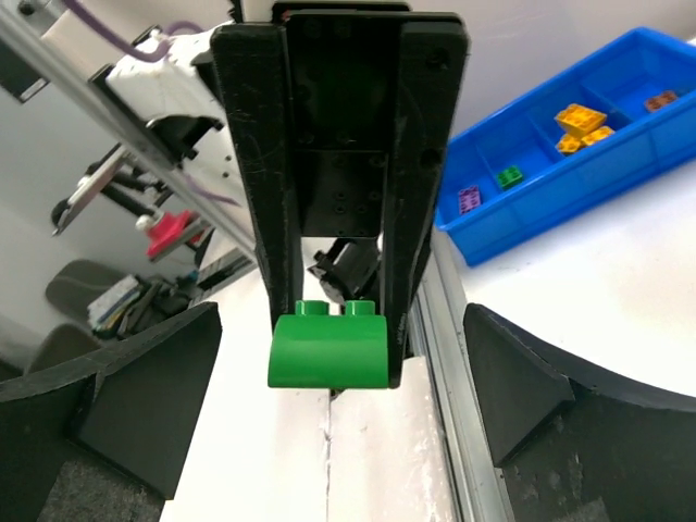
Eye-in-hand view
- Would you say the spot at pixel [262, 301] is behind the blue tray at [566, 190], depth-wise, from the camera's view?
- yes
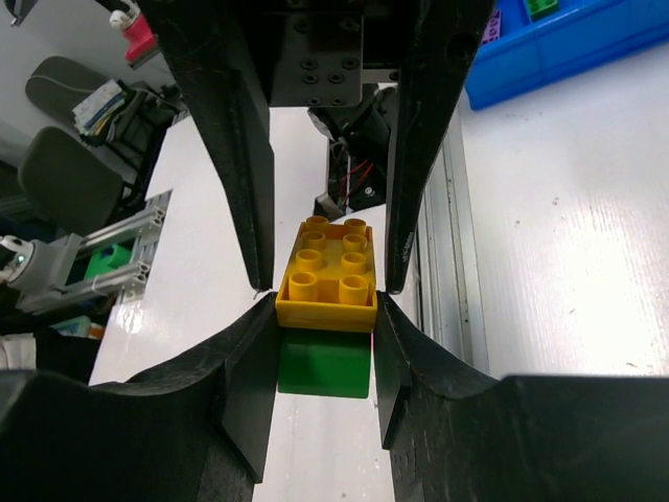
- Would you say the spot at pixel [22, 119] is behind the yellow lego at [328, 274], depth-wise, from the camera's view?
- yes
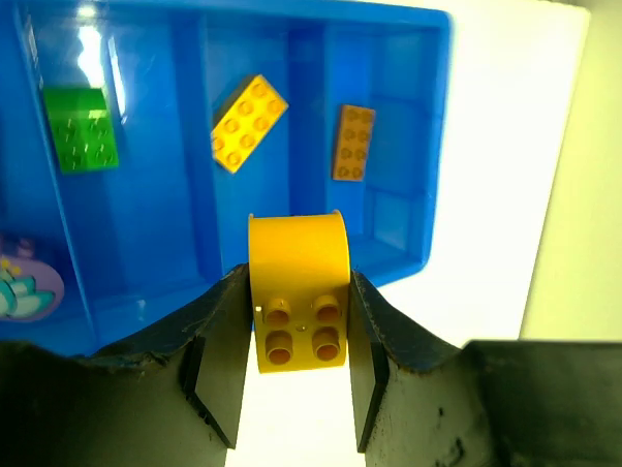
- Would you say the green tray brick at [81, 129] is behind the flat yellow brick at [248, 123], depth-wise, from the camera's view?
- no
